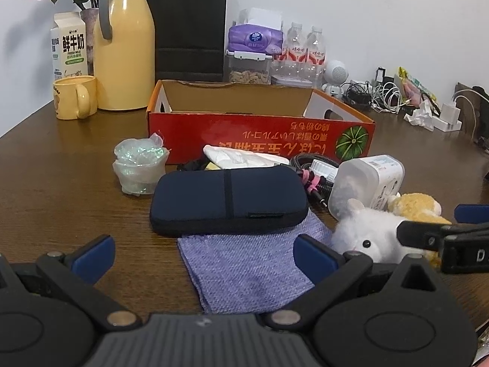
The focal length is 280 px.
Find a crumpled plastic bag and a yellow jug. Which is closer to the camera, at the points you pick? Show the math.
Crumpled plastic bag: at (139, 165), depth: about 27.6 cm
Yellow jug: at (124, 44), depth: about 51.8 cm
Comparison: 27.6 < 51.8
Answer: crumpled plastic bag
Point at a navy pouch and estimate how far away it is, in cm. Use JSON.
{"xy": [227, 200], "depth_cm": 24.0}
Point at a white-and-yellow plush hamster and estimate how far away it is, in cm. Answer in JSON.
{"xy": [372, 236], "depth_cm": 18.4}
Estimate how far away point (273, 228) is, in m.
0.235
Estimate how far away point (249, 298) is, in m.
0.181
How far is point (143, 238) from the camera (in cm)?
24.2
